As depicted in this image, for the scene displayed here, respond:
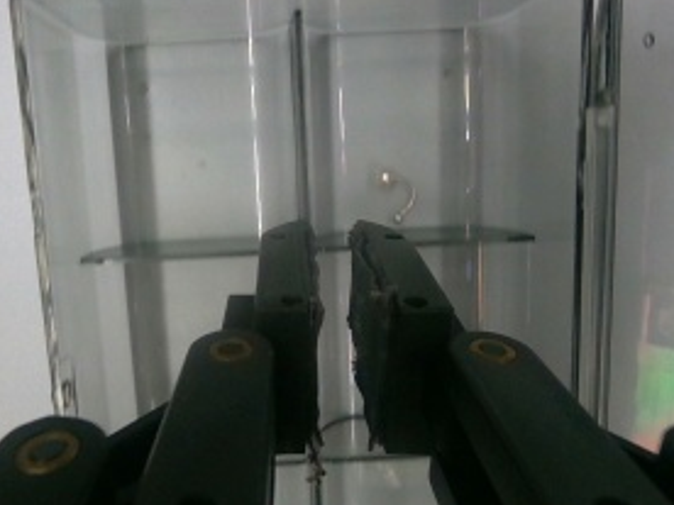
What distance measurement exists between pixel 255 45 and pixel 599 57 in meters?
0.09

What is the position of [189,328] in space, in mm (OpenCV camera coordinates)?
(-46, 23, 161)

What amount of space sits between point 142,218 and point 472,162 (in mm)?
100

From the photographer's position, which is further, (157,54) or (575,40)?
(157,54)

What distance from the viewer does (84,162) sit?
0.15 meters

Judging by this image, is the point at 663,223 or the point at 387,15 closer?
the point at 387,15

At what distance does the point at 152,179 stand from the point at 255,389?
0.348 ft

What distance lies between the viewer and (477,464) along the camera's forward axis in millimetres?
67

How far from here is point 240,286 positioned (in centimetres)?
16.0

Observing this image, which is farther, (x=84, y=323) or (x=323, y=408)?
(x=323, y=408)

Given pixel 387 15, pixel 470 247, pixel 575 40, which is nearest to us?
pixel 575 40

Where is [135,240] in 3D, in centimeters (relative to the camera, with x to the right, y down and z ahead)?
(-6.1, -0.4, 15.5)

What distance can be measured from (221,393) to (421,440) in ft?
0.11

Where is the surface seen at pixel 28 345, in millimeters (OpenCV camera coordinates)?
(-98, 30, 158)

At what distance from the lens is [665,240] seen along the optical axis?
175 mm

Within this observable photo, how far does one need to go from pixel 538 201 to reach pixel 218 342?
11.0cm

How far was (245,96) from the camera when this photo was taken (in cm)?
15.2

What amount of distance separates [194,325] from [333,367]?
4.5 centimetres

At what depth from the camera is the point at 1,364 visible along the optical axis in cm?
15.8

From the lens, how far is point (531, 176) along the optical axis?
0.524 ft

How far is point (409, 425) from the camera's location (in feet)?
0.27

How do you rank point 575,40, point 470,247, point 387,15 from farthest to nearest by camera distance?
point 470,247 > point 387,15 > point 575,40

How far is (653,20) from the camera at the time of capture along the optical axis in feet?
0.54
